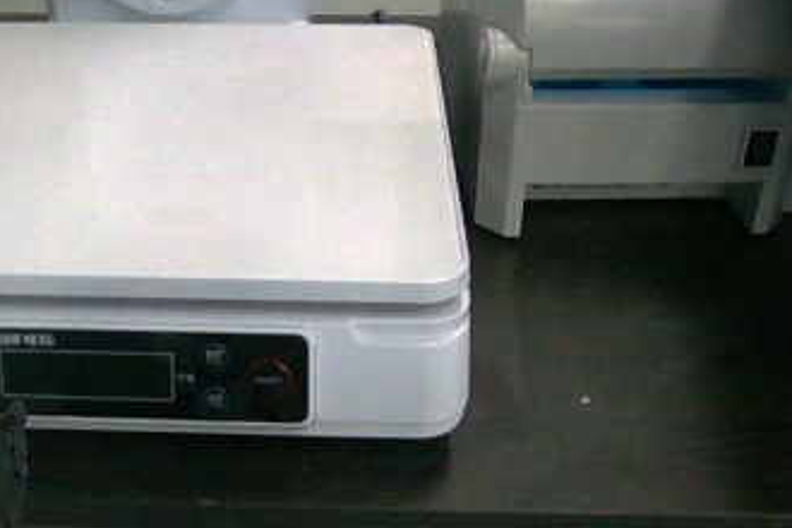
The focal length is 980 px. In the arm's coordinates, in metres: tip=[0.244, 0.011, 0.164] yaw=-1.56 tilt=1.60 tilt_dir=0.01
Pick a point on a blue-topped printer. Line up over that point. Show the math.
Blue-topped printer: pixel (630, 20)
Going straight down, the gripper lands: below the picture
Error right in the picture ≈ 0.136 m
Error up in the picture ≈ 0.398 m
Picture right, in the arm's axes = (cos(yaw), sin(yaw)) = (cos(-1.56), sin(-1.56)) = (0.011, -1.000)
Picture up, in the arm's axes = (-sin(yaw), cos(yaw)) = (1.000, 0.011)
Move = error right × picture right + error up × picture up = 0.136 × (0.011, -1.000) + 0.398 × (1.000, 0.011) = (0.399, -0.132) m
Goal = tip + move = (0.244, 0.011) + (0.399, -0.132) = (0.643, -0.121) m
Distance to move = √(0.399² + (-0.132)²) = 0.420 m
Lined up to begin with (within 0.02 m)? 0.420 ≥ 0.02, so no
